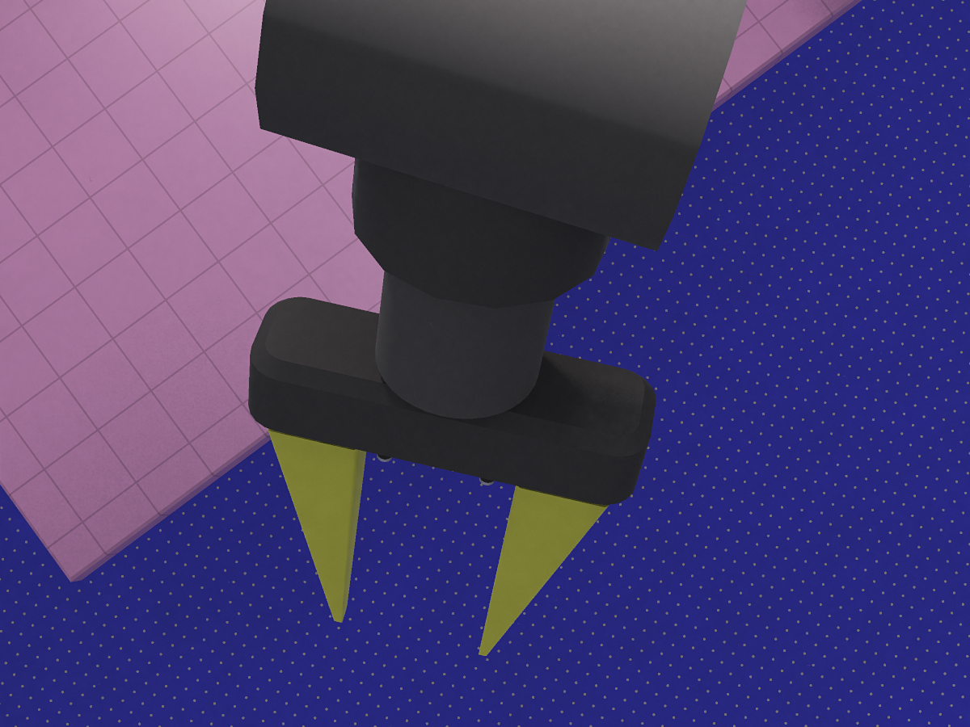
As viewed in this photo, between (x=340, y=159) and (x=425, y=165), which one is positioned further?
(x=340, y=159)

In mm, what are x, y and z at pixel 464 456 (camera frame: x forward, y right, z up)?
(504, -7, -29)

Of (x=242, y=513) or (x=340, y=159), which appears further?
(x=242, y=513)

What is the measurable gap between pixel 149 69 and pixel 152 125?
0.036 meters

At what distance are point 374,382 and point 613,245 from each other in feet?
3.849

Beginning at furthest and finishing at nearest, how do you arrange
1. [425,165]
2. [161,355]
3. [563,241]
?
1. [161,355]
2. [563,241]
3. [425,165]

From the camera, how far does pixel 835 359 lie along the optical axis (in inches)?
64.52

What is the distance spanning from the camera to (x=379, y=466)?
1.627 m

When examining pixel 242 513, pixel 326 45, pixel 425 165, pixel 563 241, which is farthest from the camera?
pixel 242 513

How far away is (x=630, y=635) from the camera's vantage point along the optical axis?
161.2cm

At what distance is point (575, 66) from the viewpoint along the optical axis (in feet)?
1.205

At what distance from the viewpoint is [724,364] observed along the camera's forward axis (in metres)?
1.638

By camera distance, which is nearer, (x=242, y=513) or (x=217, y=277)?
(x=217, y=277)

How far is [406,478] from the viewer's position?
162.6 centimetres

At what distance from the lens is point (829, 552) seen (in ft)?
5.317

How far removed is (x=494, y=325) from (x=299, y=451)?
0.105 m

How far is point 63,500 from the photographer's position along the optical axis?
37.95 inches

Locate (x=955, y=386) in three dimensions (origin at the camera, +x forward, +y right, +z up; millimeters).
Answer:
(1637, 482, -24)

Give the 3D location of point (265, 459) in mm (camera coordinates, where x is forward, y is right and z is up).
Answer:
(1627, -223, -97)

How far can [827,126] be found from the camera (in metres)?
1.662

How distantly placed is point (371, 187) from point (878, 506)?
128.4cm

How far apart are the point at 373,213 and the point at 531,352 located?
7.2 cm

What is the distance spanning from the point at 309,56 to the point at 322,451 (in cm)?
18.2
